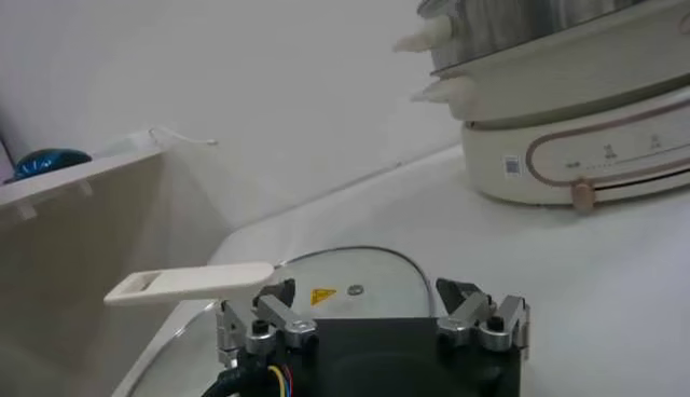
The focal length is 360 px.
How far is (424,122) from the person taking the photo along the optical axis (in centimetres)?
68.7

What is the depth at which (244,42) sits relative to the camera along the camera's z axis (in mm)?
630

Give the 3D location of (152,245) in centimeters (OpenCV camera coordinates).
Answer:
(-40.8, 9.1, 73.3)

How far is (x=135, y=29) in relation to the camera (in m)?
0.616

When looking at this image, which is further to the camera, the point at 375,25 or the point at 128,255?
the point at 128,255

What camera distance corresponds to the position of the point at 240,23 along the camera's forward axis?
0.620 metres

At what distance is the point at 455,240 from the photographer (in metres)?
0.367

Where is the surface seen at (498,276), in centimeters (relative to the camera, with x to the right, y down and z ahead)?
(12.3, 6.1, 28.9)

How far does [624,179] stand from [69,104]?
2.751 ft

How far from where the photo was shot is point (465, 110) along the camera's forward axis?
0.359m

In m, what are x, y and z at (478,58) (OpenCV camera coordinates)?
(0.113, -0.125, 0.308)

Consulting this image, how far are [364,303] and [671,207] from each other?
263mm

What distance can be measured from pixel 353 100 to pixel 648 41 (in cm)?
47.4

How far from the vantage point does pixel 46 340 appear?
30.91 inches

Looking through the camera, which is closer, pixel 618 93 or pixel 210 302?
pixel 618 93

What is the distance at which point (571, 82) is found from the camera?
27.4 centimetres

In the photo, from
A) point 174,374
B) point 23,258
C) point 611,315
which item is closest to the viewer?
point 611,315

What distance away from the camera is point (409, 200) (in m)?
0.524

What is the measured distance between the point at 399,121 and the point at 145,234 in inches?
22.27

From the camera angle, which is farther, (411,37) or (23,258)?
(23,258)

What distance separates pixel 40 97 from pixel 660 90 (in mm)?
889

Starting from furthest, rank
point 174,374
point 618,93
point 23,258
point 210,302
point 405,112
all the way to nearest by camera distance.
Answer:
point 23,258, point 405,112, point 210,302, point 174,374, point 618,93

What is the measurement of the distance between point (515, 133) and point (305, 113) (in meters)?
0.431
